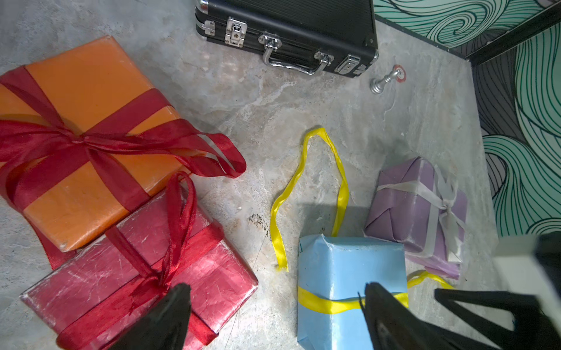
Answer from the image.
1. Which side, right or left, should the arm veer to deliberately nudge the silvery white bow at 441,197?
right
2. To blur out the silvery white bow at 441,197 for privacy, which half of the image should I blur, left or right?
right
